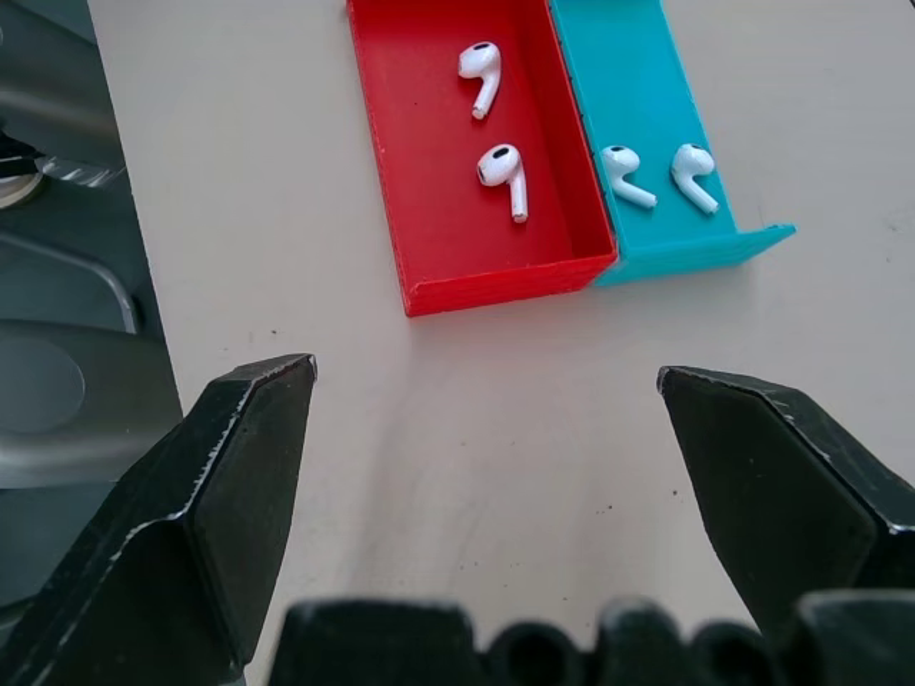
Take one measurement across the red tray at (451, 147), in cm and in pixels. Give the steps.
Real size: about 7.8 cm
Edges: (378, 161), (579, 123)
Apparent size = sqrt((579 - 378)^2 + (161 - 123)^2) = 205 px
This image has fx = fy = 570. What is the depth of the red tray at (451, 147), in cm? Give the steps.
Depth = focal length * real size / apparent size = 570 * 7.8 / 205 = 21.7 cm
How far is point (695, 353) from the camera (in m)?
0.224
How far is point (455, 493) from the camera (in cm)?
19.9
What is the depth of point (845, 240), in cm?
24.9
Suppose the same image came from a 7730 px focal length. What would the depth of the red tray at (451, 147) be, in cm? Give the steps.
Depth = focal length * real size / apparent size = 7730 * 7.8 / 205 = 294.1 cm
